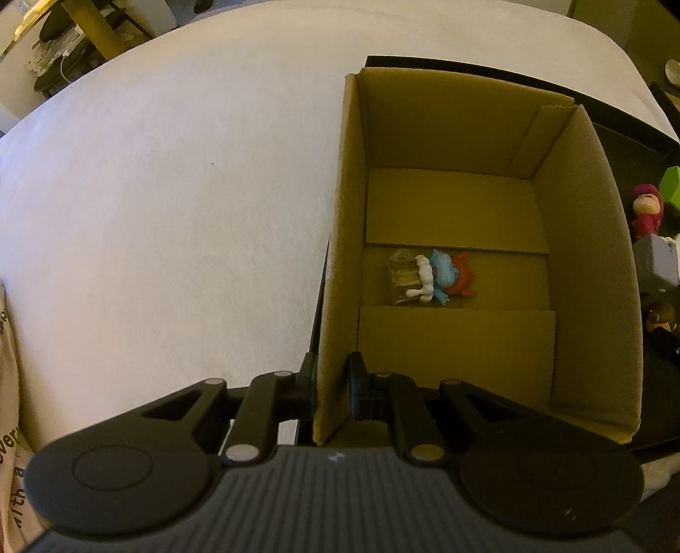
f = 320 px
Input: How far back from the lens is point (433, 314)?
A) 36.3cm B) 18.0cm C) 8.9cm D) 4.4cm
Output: B
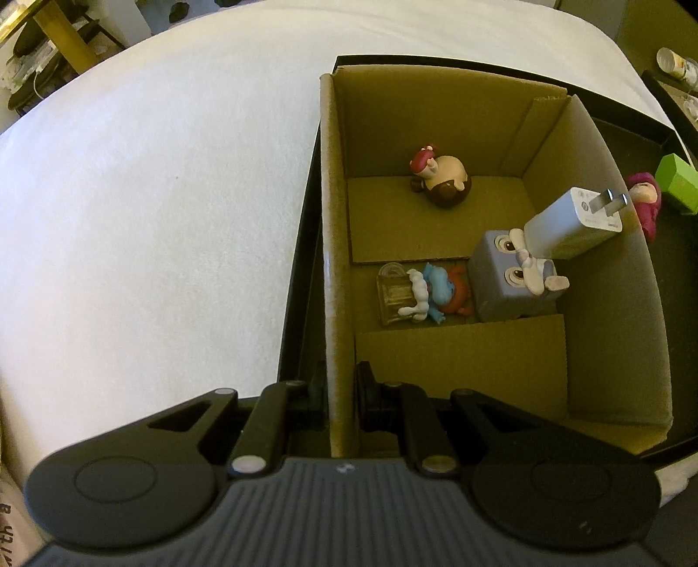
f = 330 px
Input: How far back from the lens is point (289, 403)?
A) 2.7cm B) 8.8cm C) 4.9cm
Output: B
